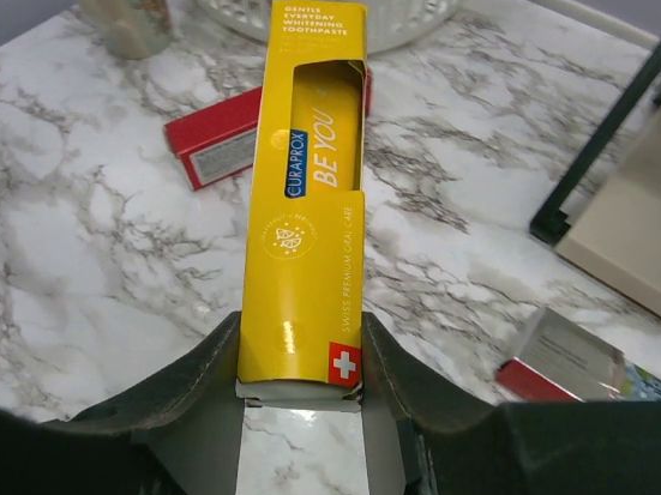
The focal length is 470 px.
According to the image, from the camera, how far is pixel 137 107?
482 millimetres

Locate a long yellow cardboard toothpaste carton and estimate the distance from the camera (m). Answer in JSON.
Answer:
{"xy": [300, 199], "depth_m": 0.147}

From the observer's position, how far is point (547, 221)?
373 millimetres

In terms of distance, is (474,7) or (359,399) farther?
(474,7)

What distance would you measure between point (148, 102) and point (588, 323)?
0.453 m

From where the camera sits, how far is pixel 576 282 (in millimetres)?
369

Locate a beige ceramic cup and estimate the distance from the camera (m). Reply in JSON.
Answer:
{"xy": [121, 6], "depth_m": 0.459}

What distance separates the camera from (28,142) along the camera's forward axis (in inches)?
18.09

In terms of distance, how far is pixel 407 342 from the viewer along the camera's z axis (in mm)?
346

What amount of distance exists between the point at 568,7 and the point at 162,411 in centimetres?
65.2

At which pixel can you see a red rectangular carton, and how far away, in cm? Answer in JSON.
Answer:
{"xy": [217, 151], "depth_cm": 40.2}

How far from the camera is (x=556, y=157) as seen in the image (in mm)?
436

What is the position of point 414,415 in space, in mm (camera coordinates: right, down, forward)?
(13, 25, 70)

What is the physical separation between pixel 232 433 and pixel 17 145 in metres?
0.472

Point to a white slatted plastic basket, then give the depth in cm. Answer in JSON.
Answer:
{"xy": [401, 12], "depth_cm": 47.7}

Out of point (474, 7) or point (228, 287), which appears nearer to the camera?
point (228, 287)

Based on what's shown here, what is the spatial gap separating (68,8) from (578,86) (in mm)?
596

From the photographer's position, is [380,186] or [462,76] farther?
[462,76]

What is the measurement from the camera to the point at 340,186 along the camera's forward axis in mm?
160

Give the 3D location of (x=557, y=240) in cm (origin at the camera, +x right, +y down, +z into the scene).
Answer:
(18.0, -0.6, 37.5)

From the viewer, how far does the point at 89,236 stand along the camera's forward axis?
0.399 metres
